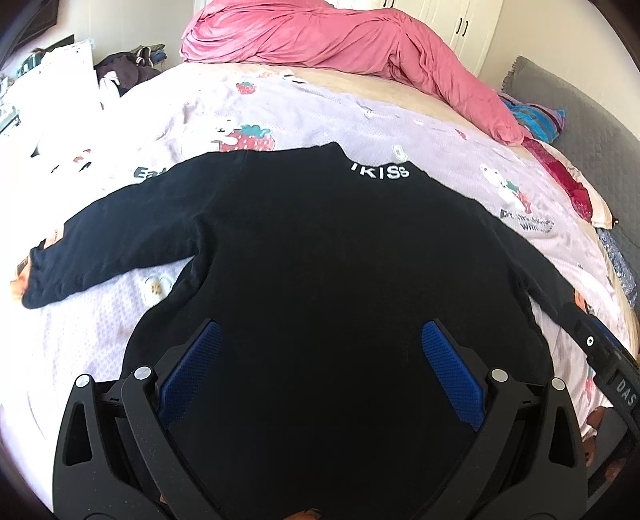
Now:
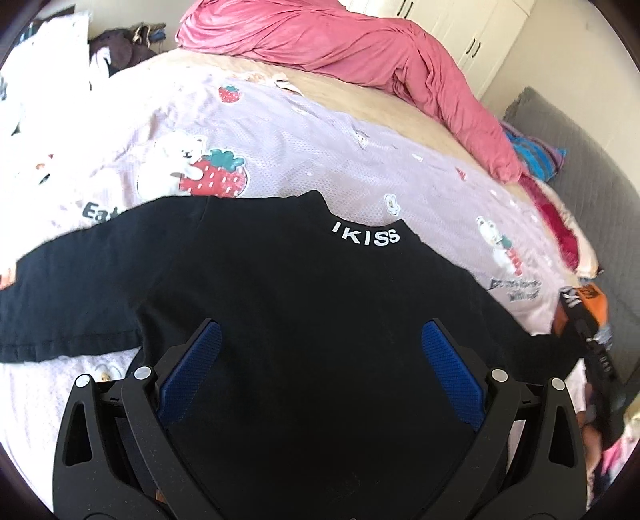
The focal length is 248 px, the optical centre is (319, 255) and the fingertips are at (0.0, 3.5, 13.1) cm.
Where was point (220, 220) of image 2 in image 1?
[258, 164]
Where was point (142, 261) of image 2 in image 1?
[195, 192]
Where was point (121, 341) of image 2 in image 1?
[176, 250]
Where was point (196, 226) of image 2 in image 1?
[240, 167]
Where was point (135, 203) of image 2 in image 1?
[183, 160]
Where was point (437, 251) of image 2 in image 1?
[445, 184]
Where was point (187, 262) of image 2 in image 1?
[236, 188]
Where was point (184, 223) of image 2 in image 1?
[229, 165]
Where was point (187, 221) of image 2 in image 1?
[231, 164]
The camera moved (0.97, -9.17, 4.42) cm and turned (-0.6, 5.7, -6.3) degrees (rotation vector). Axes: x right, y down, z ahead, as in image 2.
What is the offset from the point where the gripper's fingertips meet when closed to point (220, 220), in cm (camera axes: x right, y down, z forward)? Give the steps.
Match in image 1: (258, 164)
Lens distortion: too large to triangulate
Depth by eye ≈ 23.3 cm
Right of the camera ≈ -10.0 cm
Down from the camera ≈ -3.5 cm
Offset = (right, down, depth) - fingertips = (-10.0, -3.5, 23.3) - (0.0, 3.5, 13.1) = (-10.0, -7.0, 10.2) cm
Between the fingers? no
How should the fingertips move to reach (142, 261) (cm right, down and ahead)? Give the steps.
Match in image 1: (195, 192)
Lens distortion: too large to triangulate
Depth by eye ≈ 17.9 cm
Right of the camera ≈ -15.9 cm
Down from the camera ≈ 0.6 cm
Offset = (right, down, depth) - fingertips = (-15.9, 0.6, 17.9) - (0.0, 3.5, 13.1) = (-15.9, -2.9, 4.8) cm
Between the fingers? no
